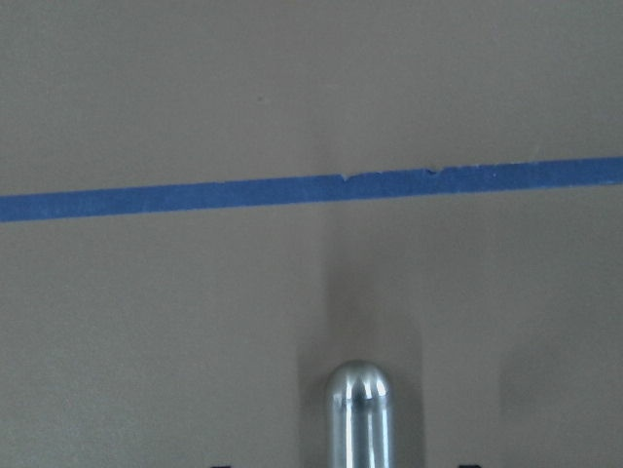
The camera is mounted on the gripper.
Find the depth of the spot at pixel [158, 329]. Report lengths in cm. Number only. 17
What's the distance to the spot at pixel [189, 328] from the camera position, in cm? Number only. 17
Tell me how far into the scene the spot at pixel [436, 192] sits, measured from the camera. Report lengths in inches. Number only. 7
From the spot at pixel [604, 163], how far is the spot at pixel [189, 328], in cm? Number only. 17
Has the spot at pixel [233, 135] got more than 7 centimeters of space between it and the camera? Yep
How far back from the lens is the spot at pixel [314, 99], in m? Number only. 0.17
